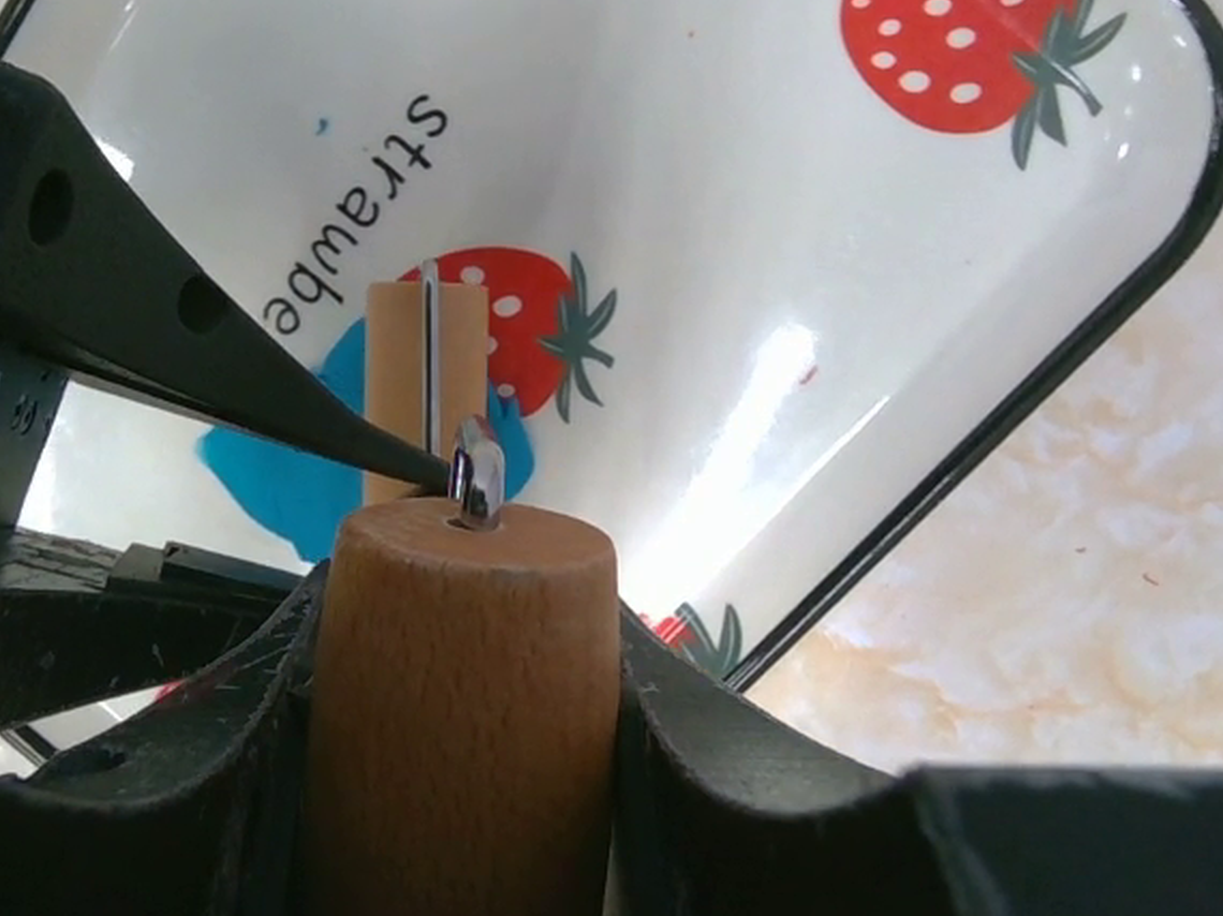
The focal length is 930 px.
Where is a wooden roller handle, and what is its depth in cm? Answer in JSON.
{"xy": [466, 666], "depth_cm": 7.8}
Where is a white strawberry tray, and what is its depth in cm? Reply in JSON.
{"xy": [814, 168], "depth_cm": 23.3}
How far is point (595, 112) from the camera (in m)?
0.238
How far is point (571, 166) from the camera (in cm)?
24.2
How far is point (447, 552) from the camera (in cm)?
8.2
